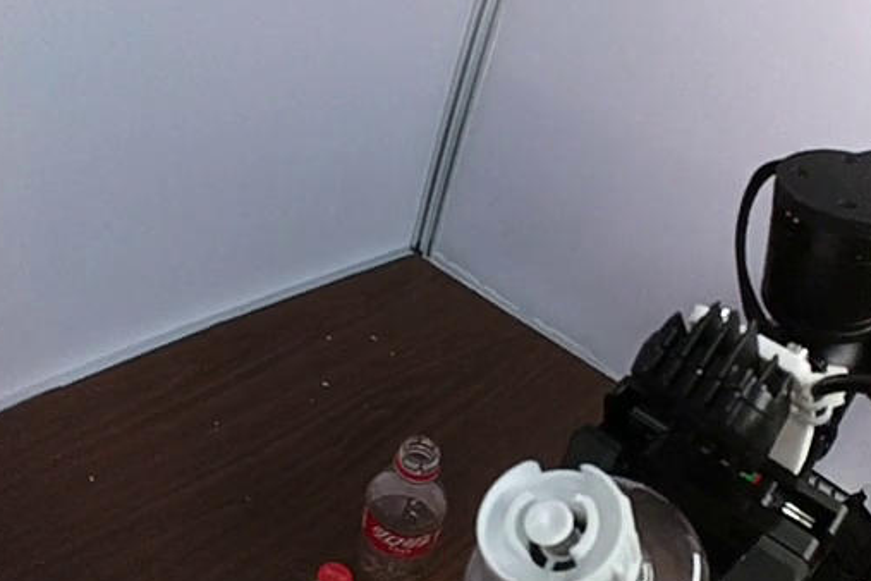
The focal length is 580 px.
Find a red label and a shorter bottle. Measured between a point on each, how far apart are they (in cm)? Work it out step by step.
Red label: at (404, 547), depth ≈ 39.6 cm
Shorter bottle: at (404, 499), depth ≈ 38.6 cm
Offset in the image plane ≈ 4.1 cm
Depth offset = 39.6 − 38.6 = 1.0 cm
Straight-line distance = √(offset in the image plane² + depth offset²) = √(4.1² + 1.0²) = 4.2 cm
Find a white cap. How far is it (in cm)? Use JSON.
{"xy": [557, 538], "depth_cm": 10.3}
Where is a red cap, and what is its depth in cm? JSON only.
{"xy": [335, 576], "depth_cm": 42.2}
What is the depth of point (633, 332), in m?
0.828
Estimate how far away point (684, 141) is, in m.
0.699
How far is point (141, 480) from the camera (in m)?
0.439
